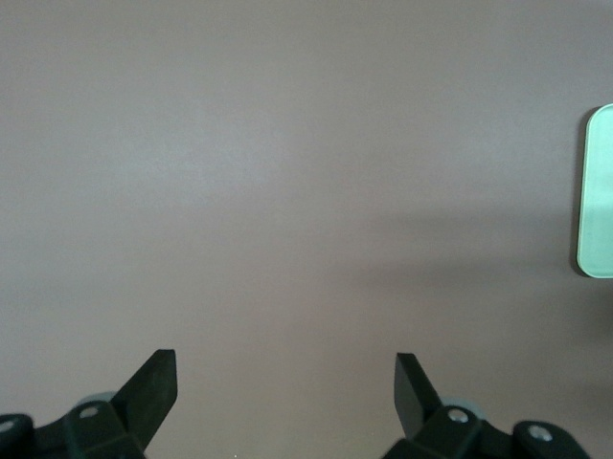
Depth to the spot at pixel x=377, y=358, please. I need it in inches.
Estimated at 24.4 inches.
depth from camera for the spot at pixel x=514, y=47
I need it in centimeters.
The camera is 55.4 centimeters from the spot at pixel x=514, y=47.
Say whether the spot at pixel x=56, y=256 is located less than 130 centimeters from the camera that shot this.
yes
